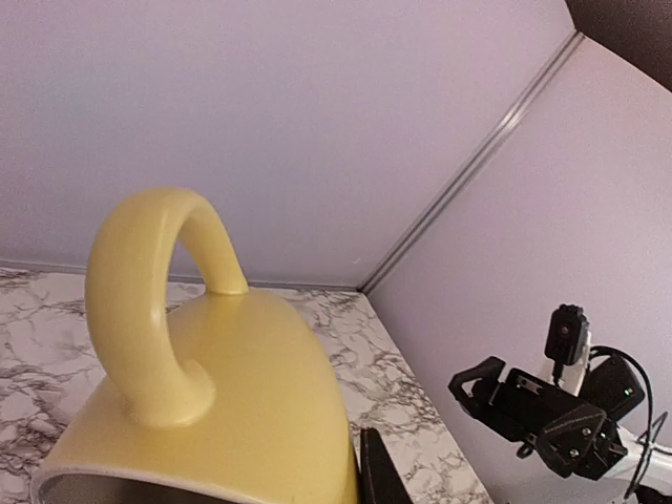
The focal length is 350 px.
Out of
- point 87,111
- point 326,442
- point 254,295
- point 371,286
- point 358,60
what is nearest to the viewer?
point 326,442

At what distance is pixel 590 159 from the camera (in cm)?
63.8

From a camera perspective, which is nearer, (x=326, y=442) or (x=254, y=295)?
(x=326, y=442)

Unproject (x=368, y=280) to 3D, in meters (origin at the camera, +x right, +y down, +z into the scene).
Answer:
(0.073, 0.064, 1.033)

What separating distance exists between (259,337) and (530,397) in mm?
318

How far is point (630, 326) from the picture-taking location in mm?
552

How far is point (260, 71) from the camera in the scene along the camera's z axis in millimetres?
450

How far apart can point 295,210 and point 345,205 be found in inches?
4.69

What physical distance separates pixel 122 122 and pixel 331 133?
346mm

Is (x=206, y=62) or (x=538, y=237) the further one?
(x=538, y=237)

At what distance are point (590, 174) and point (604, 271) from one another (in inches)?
8.45

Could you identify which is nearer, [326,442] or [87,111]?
[326,442]

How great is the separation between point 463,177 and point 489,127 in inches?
5.78

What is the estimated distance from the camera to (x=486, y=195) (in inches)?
32.31

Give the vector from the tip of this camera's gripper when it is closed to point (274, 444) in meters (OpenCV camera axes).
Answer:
(-0.013, -0.021, -0.038)

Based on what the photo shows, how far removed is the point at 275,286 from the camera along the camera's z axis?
814 mm

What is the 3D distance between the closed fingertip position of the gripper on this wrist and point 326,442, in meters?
0.04

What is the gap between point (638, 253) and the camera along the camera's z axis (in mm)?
554

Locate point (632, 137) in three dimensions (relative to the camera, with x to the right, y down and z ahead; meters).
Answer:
(0.635, -0.267, 0.565)

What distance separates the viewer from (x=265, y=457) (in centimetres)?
5.1

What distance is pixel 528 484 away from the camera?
25.33 inches

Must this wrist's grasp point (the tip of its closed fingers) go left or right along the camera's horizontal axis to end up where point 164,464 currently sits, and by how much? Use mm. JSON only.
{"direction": "left", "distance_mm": 28}

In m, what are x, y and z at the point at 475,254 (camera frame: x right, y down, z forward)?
(0.325, -0.010, 0.830)

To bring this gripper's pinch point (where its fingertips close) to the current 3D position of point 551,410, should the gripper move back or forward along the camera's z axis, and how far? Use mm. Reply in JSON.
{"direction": "forward", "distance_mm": 178}

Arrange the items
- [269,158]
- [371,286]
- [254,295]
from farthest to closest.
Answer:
[371,286], [269,158], [254,295]

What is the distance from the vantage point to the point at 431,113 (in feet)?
2.19

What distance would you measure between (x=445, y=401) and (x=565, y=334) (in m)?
0.62
